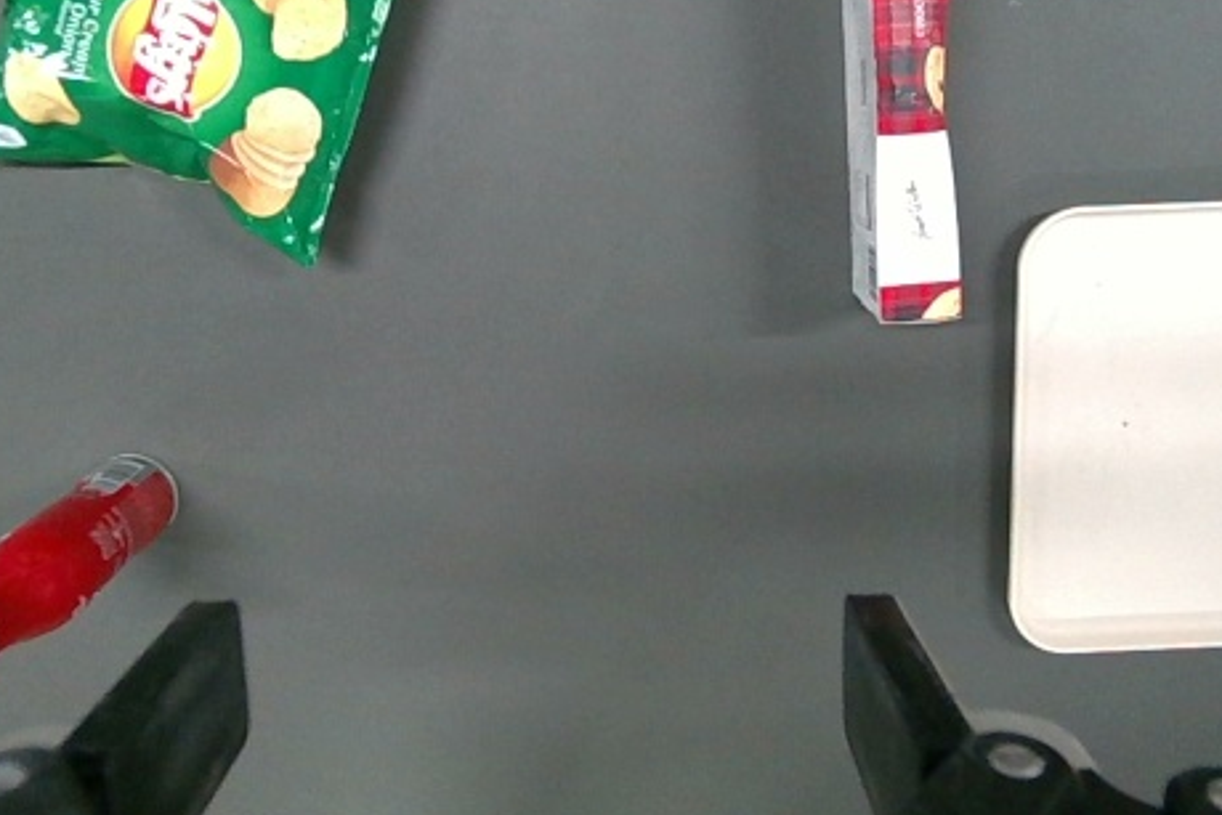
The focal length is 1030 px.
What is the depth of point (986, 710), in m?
0.625
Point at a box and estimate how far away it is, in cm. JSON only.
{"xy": [901, 62], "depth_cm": 47.7}
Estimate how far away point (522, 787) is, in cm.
63.2
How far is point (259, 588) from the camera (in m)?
0.611
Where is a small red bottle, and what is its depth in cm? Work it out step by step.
Position in the image: (33, 572)
Edges: (3, 540), (71, 617)
Size in the image = sqrt((71 - 3)^2 + (617 - 540)^2) = 103 px
Actual size ≈ 4.8 cm
Distance = focal length * actual size / size in the image = 1030 * 4.8 / 103 = 48.0 cm
